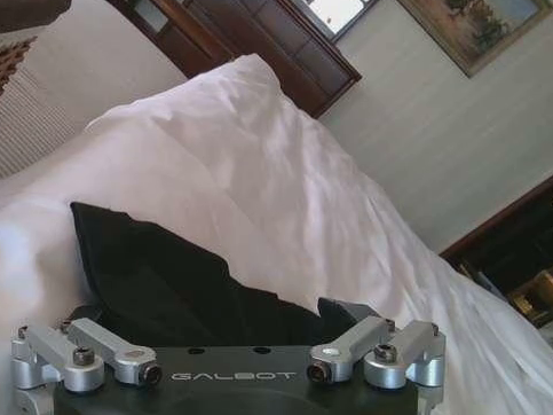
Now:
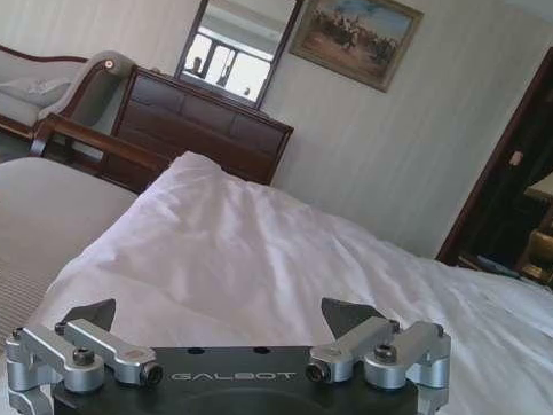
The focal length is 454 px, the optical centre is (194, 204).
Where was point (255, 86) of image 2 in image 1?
[339, 20]
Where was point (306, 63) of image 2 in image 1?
[404, 14]
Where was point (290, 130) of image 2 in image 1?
[357, 77]
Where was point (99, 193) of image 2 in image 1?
[151, 59]
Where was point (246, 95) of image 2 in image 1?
[328, 24]
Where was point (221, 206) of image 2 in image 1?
[274, 120]
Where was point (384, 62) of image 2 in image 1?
[484, 45]
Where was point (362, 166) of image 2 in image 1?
[408, 143]
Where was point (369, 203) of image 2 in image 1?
[398, 181]
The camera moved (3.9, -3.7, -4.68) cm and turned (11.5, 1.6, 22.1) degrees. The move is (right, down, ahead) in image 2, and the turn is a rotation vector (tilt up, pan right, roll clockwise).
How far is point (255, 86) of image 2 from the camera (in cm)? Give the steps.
In image 1: (339, 20)
Lens distortion: small
Without the rotation = (339, 20) rotated by (-11.5, -1.6, -22.1) degrees = (259, 83)
Parallax in x = 259 - 255 = 4 px, too small to triangulate
Depth ≈ 341.4 cm
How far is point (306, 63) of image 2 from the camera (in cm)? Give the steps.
In image 1: (404, 14)
Lens distortion: small
Without the rotation = (404, 14) rotated by (-11.5, -1.6, -22.1) degrees = (312, 58)
Parallax in x = 312 - 306 = 6 px, too small to triangulate
Depth ≈ 339.3 cm
